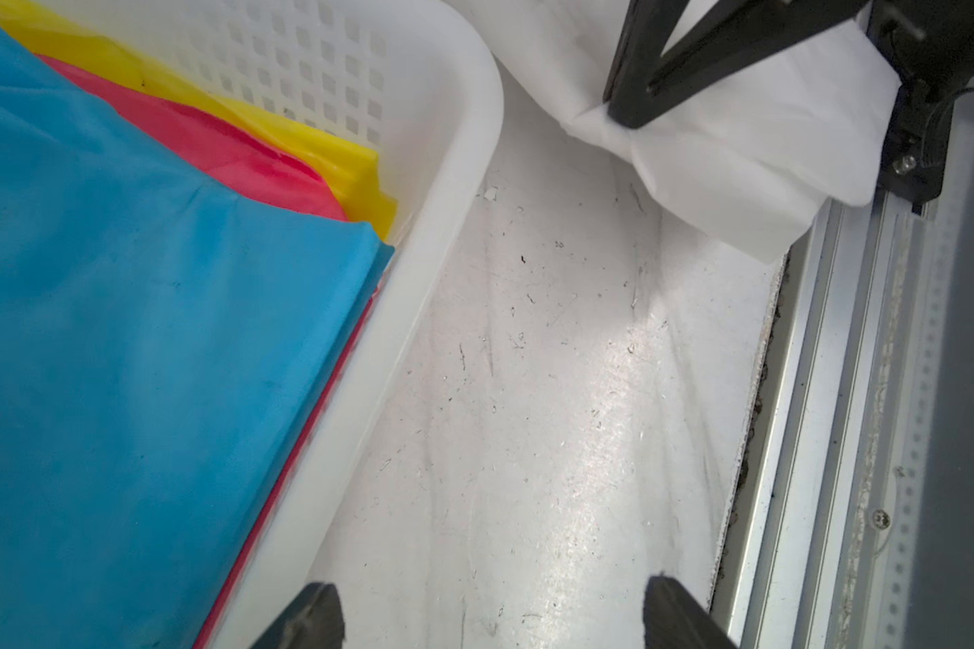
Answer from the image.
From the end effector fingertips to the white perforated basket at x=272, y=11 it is 20.2 cm.
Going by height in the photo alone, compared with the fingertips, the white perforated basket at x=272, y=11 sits higher.
